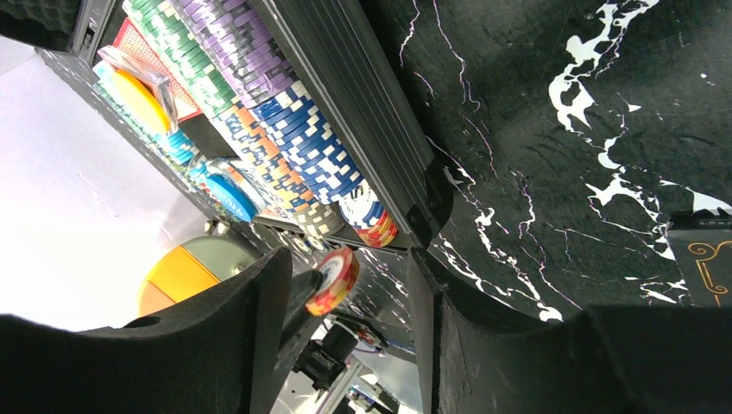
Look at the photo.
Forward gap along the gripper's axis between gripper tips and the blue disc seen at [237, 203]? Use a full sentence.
Along where the gripper points, the separation between its tips and the blue disc seen at [237, 203] is 117 millimeters.

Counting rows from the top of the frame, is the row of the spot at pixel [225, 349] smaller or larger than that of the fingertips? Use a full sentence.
The row number is larger for the spot at pixel [225, 349].

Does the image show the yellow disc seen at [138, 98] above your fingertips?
Yes.

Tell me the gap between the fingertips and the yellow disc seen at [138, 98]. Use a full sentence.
The yellow disc seen at [138, 98] lies roughly 208 millimeters from the fingertips.

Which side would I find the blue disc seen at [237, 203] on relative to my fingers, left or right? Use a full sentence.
Compared with the jaws, the blue disc seen at [237, 203] is off to the left.

